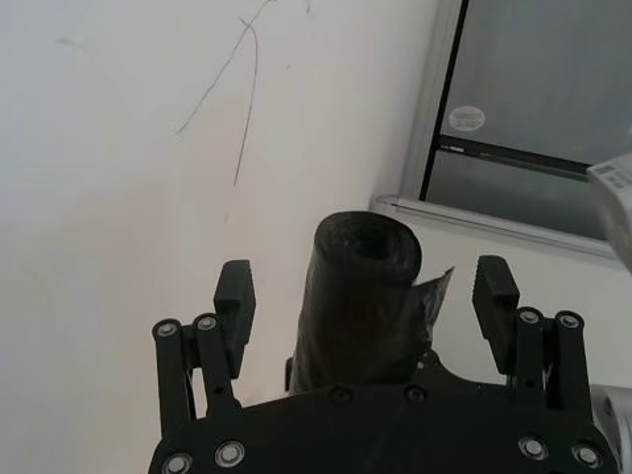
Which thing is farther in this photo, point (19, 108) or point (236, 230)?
point (236, 230)

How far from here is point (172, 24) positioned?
273 millimetres

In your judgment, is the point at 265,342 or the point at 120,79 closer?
the point at 120,79

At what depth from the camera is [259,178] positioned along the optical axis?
1.428 feet

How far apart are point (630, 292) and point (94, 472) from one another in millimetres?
868

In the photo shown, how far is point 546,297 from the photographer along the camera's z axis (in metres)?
0.903

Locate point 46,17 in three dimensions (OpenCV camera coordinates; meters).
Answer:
(-0.103, -0.084, 0.202)

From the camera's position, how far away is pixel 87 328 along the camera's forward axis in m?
0.283

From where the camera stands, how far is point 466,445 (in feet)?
0.372

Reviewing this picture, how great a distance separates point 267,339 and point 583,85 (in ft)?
2.817

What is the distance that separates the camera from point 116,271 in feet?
0.960

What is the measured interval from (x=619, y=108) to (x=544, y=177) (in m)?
0.198

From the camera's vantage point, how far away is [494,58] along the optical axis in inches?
41.29

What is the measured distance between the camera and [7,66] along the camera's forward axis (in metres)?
0.194

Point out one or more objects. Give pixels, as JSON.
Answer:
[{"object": "dark window panel", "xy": [614, 41]}]

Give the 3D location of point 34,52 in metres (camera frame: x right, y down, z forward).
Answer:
(-0.107, -0.071, 0.202)

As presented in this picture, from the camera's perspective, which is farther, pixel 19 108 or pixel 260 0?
pixel 260 0

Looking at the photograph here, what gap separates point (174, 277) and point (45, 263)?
11.9cm
